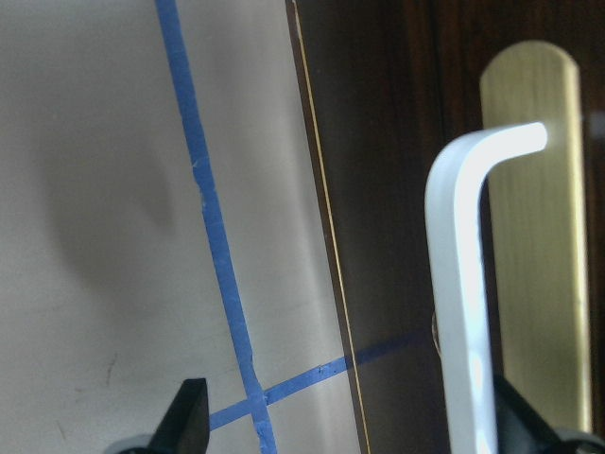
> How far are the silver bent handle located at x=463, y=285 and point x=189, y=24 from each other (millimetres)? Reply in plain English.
Estimated: 191mm.
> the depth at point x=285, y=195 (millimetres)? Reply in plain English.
About 258mm from the camera.
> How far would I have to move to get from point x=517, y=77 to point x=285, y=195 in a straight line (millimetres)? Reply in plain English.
Somewhere around 157mm.
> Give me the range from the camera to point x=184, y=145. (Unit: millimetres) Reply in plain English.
It's about 231mm away.
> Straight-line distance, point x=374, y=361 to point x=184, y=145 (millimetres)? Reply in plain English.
Around 159mm, point to point.
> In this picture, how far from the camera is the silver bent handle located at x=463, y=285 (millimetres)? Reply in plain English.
116mm from the camera.
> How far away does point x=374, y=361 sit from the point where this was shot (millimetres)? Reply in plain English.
250mm.
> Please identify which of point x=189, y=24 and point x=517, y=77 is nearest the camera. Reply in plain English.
Point x=517, y=77 sits closer.
